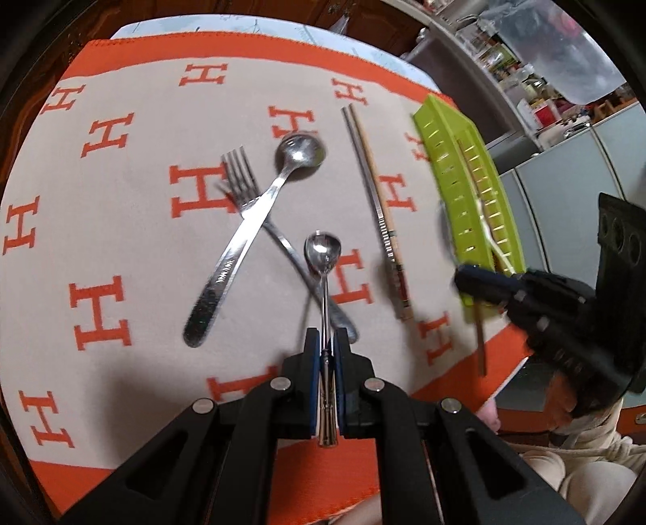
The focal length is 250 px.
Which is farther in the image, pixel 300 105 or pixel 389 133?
pixel 389 133

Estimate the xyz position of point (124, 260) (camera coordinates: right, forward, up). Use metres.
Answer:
(-0.128, 0.124, 0.009)

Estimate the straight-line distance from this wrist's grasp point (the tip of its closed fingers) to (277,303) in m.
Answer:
0.046

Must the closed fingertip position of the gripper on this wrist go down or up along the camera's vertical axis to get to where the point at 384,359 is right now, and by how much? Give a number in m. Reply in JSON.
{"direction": "down", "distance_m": 0.034}

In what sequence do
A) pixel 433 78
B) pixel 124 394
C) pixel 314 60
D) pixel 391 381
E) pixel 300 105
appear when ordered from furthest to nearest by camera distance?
pixel 433 78 > pixel 314 60 > pixel 300 105 > pixel 391 381 > pixel 124 394

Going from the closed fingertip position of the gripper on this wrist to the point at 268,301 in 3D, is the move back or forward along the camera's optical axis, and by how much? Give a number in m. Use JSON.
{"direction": "forward", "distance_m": 0.030}

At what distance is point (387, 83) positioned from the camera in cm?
30.1

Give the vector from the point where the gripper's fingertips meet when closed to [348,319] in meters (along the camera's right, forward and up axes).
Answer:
(0.020, 0.050, 0.001)

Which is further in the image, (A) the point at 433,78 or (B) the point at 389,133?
(A) the point at 433,78

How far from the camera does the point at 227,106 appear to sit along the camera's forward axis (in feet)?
0.582

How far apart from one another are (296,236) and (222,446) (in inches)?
5.67

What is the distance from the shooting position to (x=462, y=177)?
0.786ft

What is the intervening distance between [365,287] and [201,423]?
15.6 cm

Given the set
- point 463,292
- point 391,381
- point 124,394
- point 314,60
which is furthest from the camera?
point 314,60

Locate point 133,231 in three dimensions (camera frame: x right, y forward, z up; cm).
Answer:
(-12.6, 13.0, 2.8)

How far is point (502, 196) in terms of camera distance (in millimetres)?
283

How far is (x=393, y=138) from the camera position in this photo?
259 mm

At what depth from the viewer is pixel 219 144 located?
0.550ft

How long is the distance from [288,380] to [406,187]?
0.760 feet

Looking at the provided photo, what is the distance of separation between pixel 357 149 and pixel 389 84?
210 millimetres

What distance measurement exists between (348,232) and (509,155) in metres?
0.764

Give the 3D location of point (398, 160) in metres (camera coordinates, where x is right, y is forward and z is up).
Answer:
(0.087, 0.251, 0.127)

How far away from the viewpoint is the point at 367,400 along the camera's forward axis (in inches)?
3.12

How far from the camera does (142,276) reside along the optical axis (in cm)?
12.8

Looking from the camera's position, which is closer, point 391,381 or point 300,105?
point 391,381

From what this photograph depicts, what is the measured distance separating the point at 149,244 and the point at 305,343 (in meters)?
0.119

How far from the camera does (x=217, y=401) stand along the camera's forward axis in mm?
131
